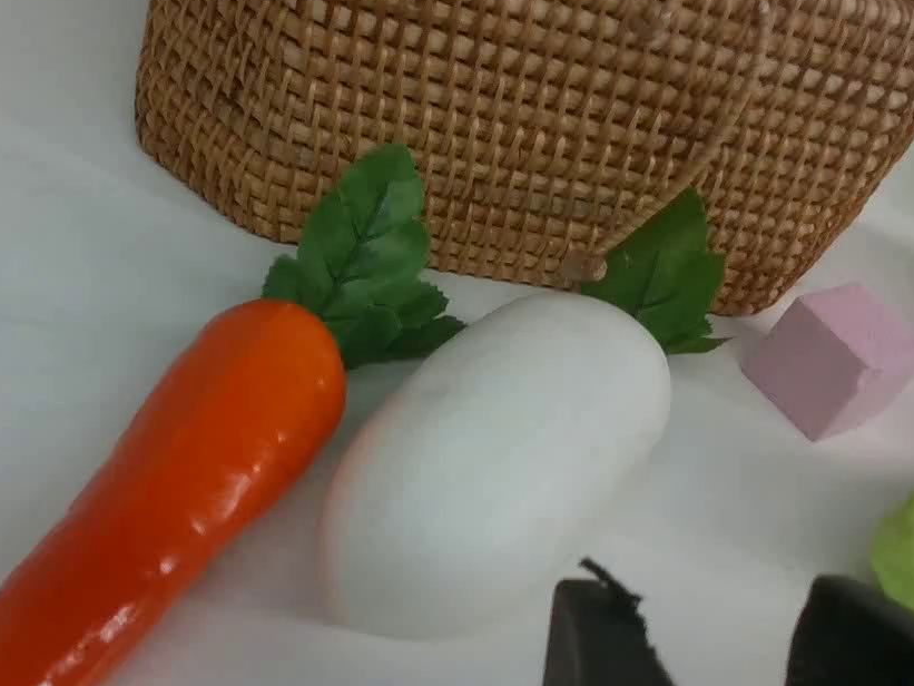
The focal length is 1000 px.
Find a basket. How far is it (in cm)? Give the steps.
Position in the image: (578, 98)
Endpoints: (145, 148), (905, 148)
Apparent size = 905 - 145 = 760 px
Actual size ≈ 24.1 cm
Distance = focal length × actual size / apparent size = 1000 × 24.1 / 760 = 31.7 cm
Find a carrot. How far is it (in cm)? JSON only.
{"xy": [232, 427], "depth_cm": 21.5}
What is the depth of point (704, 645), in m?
0.26
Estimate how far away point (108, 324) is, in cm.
27.5
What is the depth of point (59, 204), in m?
0.30
